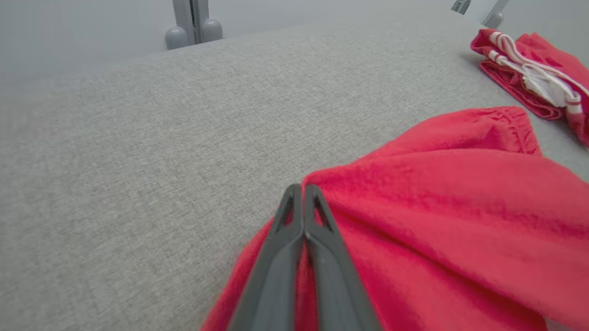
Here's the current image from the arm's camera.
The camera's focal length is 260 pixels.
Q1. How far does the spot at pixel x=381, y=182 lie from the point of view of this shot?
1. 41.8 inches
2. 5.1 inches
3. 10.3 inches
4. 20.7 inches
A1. 2

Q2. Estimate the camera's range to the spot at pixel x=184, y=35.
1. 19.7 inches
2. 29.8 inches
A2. 1

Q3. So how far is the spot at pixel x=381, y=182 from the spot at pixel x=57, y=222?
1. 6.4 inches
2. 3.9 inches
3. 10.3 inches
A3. 1

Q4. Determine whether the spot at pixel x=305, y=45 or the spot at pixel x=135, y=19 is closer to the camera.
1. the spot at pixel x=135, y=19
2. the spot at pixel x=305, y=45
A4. 2

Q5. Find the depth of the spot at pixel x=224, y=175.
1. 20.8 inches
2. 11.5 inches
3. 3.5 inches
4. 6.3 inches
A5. 4

